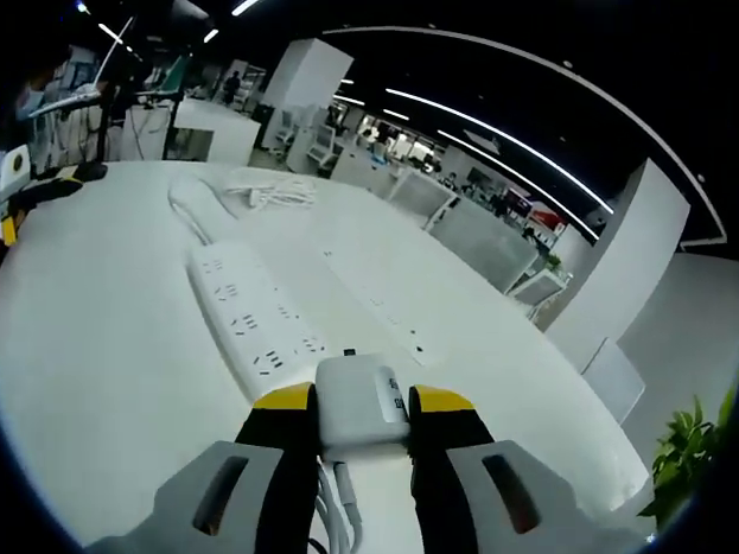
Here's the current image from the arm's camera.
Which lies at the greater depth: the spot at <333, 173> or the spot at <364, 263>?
the spot at <333, 173>

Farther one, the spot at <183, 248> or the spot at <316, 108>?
the spot at <316, 108>

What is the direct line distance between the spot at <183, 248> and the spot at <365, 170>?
2.65 metres

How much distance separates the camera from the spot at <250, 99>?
3.99 metres

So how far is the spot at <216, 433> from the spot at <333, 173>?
3.18 metres

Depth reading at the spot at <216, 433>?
0.14 metres

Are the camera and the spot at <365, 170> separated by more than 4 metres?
nope

